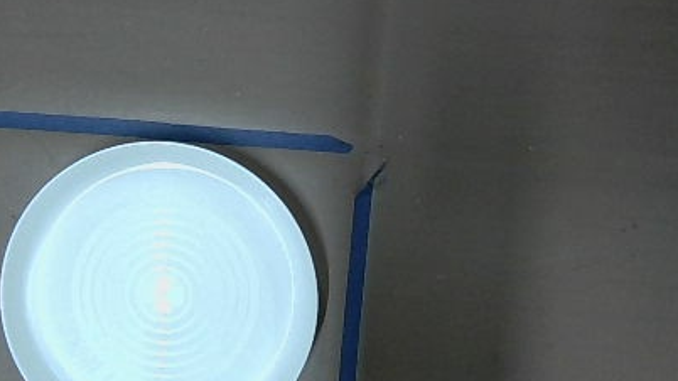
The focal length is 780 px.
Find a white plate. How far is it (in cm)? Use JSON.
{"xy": [159, 292], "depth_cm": 46.1}
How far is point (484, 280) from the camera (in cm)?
45.8
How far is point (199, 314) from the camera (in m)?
0.462
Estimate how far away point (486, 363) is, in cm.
46.3
